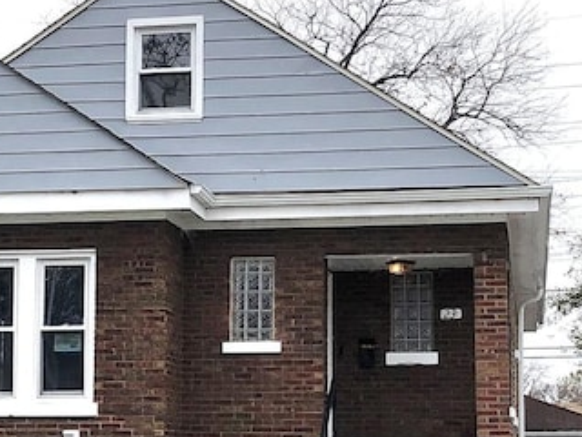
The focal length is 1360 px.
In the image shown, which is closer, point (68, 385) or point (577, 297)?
point (68, 385)

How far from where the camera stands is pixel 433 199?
511 inches

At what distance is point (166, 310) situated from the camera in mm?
12706

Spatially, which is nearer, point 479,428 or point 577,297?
point 479,428

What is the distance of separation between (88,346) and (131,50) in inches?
138

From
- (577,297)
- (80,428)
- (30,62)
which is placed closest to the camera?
(80,428)

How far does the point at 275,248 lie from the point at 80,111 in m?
2.58

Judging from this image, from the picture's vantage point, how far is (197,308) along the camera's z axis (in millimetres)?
13472

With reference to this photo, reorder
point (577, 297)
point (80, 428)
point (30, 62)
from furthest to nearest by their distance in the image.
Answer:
point (577, 297) > point (30, 62) > point (80, 428)

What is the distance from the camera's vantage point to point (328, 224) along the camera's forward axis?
13320mm

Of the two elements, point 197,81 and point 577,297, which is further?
point 577,297

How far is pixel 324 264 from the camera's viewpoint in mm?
13384

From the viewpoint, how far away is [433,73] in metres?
37.1

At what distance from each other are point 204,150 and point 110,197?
1.65 metres

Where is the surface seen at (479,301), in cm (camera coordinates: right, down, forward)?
(178, 79, 1304)

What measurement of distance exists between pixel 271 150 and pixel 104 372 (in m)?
2.88

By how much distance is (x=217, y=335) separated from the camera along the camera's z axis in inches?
527

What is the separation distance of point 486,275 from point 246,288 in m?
2.34

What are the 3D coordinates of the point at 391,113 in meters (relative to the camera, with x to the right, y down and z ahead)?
(1.01, -1.04, 13.81)

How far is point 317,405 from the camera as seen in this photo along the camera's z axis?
1307cm

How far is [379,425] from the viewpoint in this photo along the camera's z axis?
1447 centimetres

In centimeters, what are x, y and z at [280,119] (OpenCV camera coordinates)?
(-10, -101, 1401)

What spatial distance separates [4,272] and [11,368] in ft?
3.11
